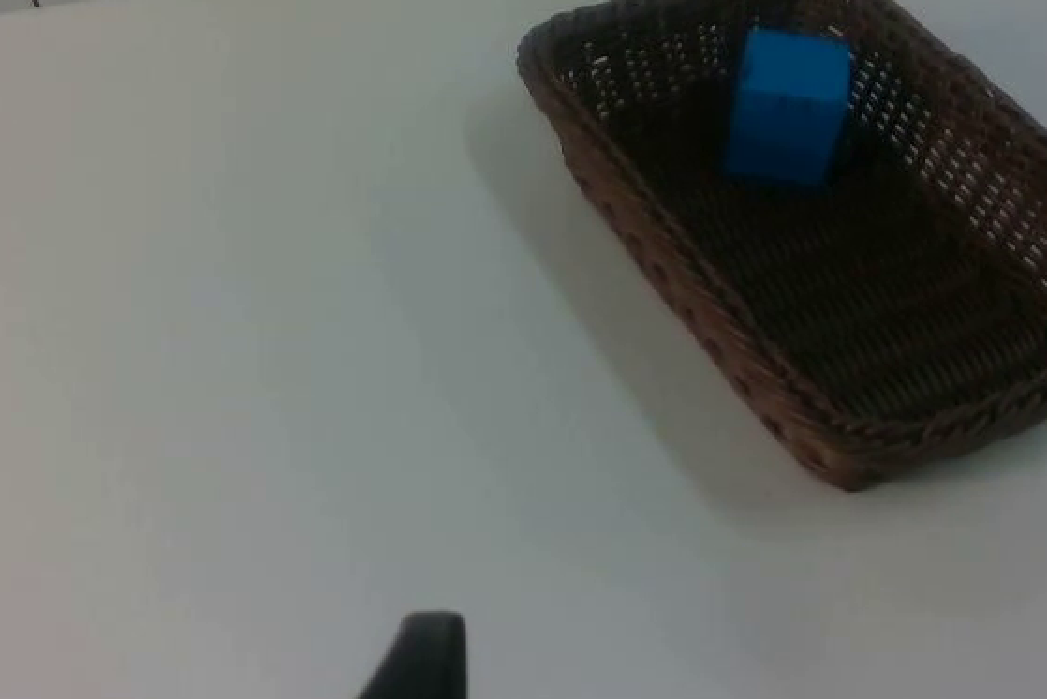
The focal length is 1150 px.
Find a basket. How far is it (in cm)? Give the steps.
Position in the image: (896, 313)
Edge pixels: (679, 315), (984, 75)
Span in the image = √((984 - 679)² + (315 - 75)²) = 388 px
Actual span ≈ 18.2 cm
Depth = focal length × actual span / span in the image = 1150 × 18.2 / 388 = 53.9 cm
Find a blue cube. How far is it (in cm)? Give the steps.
Position in the image: (793, 89)
Edge pixels: (777, 180), (801, 36)
Span in the image = √((801 - 777)² + (180 - 36)²) = 146 px
Actual span ≈ 6.9 cm
Depth = focal length × actual span / span in the image = 1150 × 6.9 / 146 = 54.3 cm
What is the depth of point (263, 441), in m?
0.49
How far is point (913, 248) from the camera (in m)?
0.54
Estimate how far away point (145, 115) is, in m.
0.64
